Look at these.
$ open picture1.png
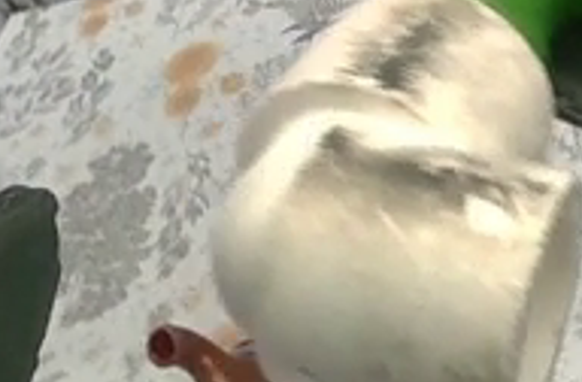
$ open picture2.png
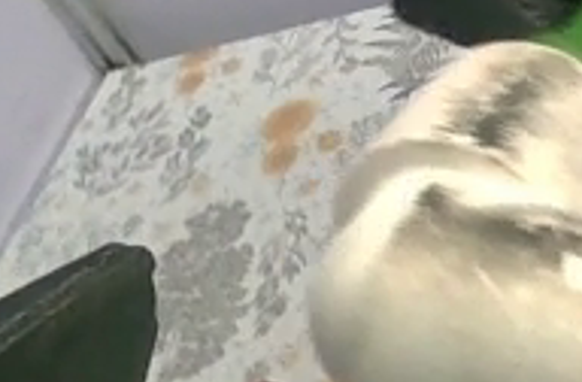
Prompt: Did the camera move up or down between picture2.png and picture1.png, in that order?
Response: Down

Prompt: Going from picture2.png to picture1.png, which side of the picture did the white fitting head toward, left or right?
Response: Left

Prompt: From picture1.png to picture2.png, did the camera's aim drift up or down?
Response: Up

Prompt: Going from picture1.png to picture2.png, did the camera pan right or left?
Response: Left

